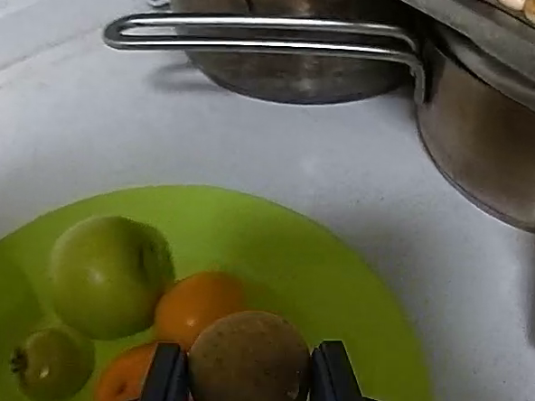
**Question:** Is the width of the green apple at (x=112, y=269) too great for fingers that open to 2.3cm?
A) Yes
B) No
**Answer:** A)

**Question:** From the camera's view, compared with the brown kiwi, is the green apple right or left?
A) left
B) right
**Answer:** A)

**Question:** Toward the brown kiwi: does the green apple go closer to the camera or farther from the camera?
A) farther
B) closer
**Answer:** B)

